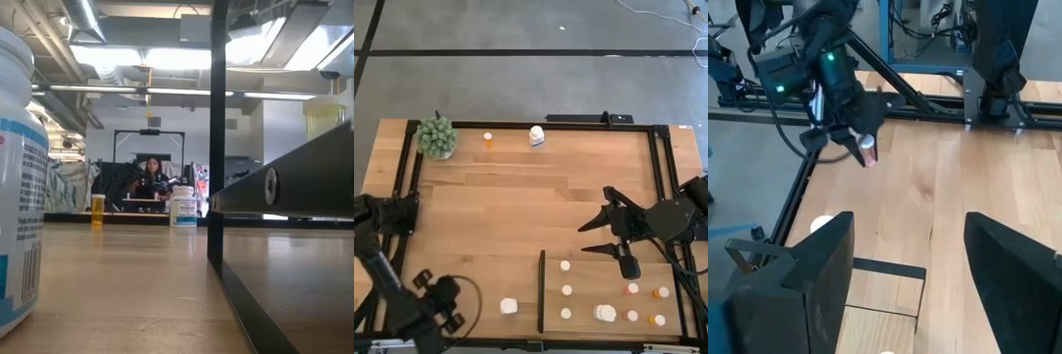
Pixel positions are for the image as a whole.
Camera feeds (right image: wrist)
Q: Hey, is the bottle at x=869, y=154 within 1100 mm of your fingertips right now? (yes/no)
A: Yes.
